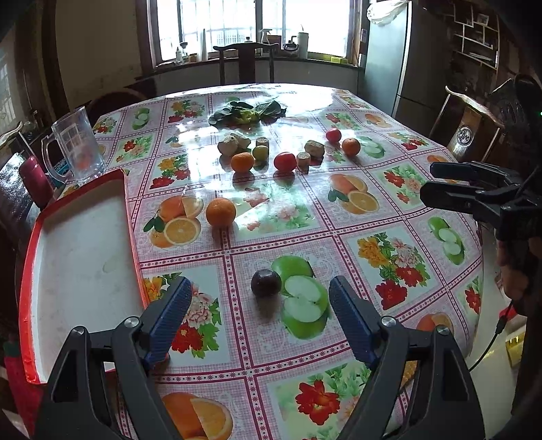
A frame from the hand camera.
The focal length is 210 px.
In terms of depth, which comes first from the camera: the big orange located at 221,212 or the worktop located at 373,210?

The big orange, by the look of it.

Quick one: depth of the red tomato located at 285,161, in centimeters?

It's roughly 30.6 cm from the lens.

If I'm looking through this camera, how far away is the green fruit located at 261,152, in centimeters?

33.0 cm from the camera.

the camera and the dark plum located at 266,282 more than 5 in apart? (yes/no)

yes

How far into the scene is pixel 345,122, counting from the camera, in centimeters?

Close to 47.1 cm.

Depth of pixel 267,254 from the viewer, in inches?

I'd estimate 8.6 in.

